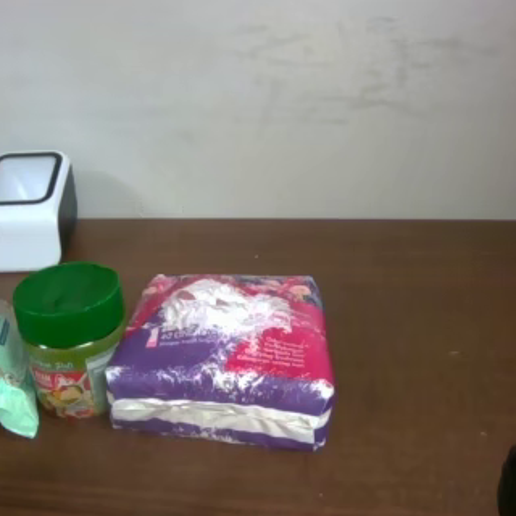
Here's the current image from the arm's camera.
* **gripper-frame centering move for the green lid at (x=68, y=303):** left 10cm, then down 7cm
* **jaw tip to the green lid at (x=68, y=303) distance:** 23cm
